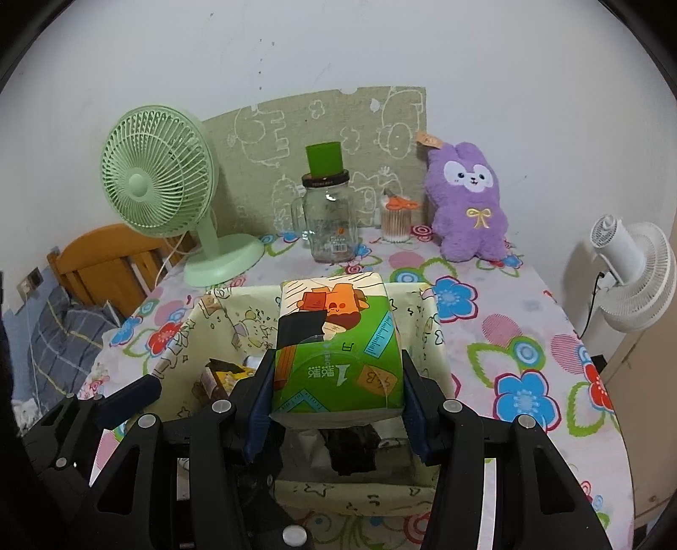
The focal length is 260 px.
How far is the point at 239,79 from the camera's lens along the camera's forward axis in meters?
0.35

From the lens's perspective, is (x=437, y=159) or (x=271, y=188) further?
(x=271, y=188)

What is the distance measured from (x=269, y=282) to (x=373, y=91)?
1.251 ft

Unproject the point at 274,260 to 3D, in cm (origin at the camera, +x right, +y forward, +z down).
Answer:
(-11.0, 45.3, -5.2)

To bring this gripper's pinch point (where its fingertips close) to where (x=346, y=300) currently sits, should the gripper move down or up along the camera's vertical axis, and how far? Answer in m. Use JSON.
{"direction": "up", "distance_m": 0.032}

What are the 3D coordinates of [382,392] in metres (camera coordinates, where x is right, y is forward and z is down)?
(0.017, 0.090, 0.038)

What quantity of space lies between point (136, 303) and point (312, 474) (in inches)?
34.40

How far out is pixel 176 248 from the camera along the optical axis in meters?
0.55

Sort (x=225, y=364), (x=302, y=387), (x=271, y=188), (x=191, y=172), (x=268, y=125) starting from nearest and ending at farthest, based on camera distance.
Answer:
(x=302, y=387) → (x=225, y=364) → (x=191, y=172) → (x=268, y=125) → (x=271, y=188)

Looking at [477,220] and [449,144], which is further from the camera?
[449,144]

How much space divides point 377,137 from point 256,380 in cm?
46.2

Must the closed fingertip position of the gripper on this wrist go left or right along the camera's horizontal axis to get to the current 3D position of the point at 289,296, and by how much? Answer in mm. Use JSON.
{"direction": "left", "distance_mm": 24}

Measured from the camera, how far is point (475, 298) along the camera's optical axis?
30.6 cm

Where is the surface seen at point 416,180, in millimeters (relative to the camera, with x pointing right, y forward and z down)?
(154, 454, -209)

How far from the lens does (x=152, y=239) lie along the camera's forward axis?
1.758 feet

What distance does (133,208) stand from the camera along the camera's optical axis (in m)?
0.28

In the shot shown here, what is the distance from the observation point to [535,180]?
40.2 cm

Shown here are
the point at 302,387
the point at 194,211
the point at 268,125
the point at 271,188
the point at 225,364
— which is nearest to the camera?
the point at 302,387

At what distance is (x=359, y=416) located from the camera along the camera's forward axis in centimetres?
9.2

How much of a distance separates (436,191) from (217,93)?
1.499 ft

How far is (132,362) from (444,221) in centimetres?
51.5

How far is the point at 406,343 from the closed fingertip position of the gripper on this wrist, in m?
0.11

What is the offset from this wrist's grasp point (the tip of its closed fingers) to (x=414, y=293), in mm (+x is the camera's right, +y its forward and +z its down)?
(58, 62, -34)

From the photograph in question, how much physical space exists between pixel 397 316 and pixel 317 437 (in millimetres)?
111

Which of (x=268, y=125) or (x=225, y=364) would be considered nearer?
(x=225, y=364)

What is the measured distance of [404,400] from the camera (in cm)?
8.9

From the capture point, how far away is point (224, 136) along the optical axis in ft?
1.39
